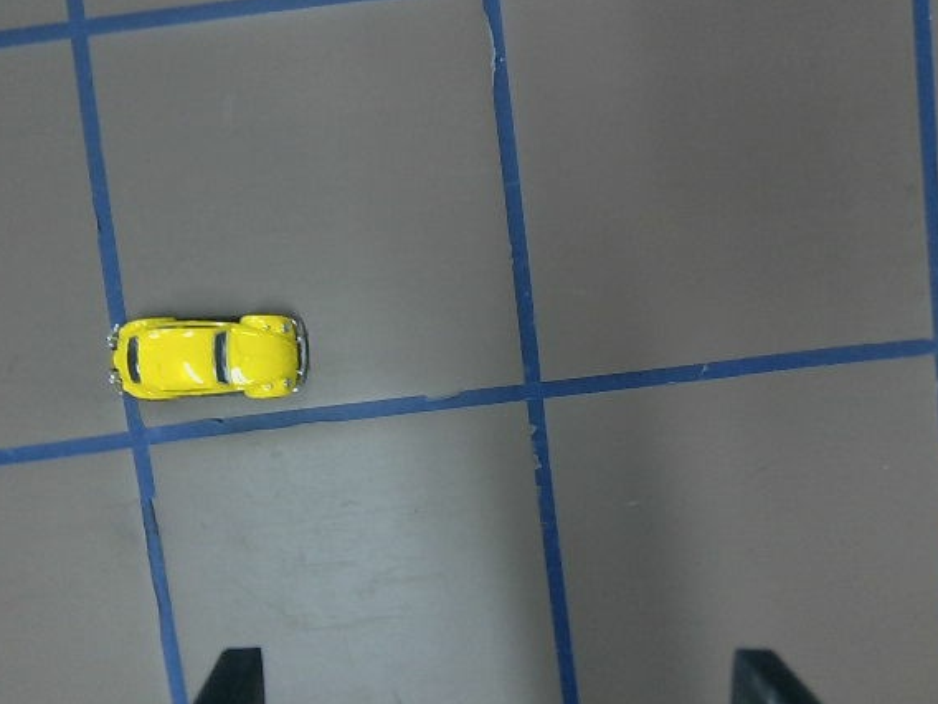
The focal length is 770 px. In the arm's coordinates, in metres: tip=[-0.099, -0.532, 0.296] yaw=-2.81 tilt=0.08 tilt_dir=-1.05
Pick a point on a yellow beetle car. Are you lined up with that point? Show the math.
Yellow beetle car: pixel (165, 357)
Spot straight below the gripper: (465, 469)
Gap right in the image ≈ -0.165 m
Gap up in the image ≈ 0.071 m
Image right, in the arm's axes = (cos(yaw), sin(yaw)) = (cos(-2.81), sin(-2.81)) = (-0.946, -0.326)
Image up, in the arm's axes = (-sin(yaw), cos(yaw)) = (0.326, -0.946)
Move = gap right * image right + gap up * image up = -0.165 * (-0.946, -0.326) + 0.071 * (0.326, -0.946) = (0.179, -0.013) m
Target = tip + move = (-0.099, -0.532) + (0.179, -0.013) = (0.080, -0.545) m
Length of the move = sqrt(0.179^2 + (-0.013)^2) = 0.179 m
Lined up (within 0.02 m)? 0.179 >= 0.02, so no
